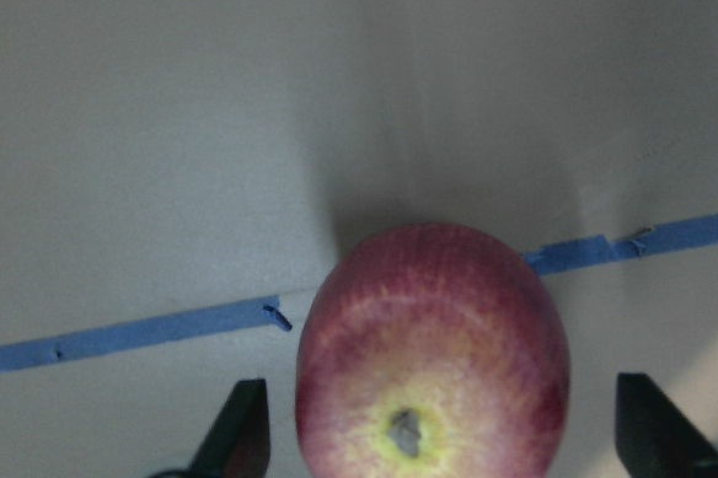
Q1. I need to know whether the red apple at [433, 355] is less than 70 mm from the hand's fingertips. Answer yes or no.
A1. yes

